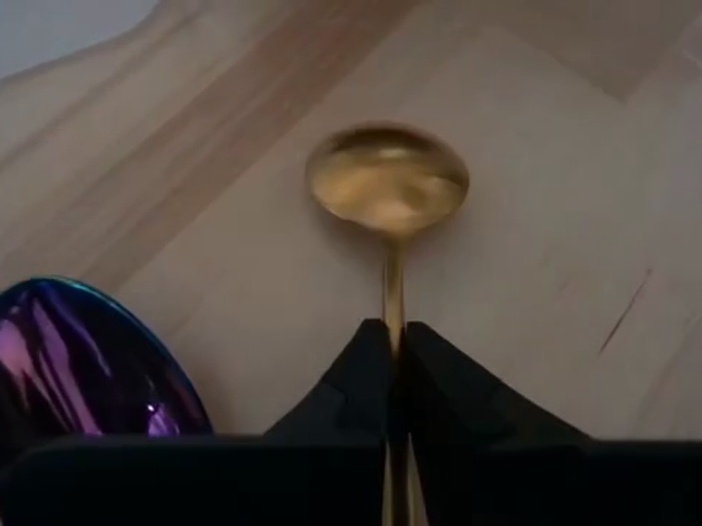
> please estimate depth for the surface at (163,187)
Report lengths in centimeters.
Roughly 14.6 cm.
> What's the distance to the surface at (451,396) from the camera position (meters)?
Roughly 0.070 m.
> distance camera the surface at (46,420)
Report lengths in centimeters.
Roughly 9.7 cm.
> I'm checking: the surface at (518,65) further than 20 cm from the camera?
No.
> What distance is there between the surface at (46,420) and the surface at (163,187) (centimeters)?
Roughly 7.4 cm.
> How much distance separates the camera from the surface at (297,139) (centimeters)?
Roughly 15.1 cm.
